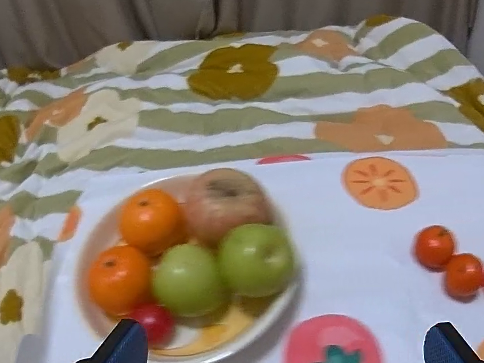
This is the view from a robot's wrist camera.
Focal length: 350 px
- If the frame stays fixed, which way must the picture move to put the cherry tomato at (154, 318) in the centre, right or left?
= right
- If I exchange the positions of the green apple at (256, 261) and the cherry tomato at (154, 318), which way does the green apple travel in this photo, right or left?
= left
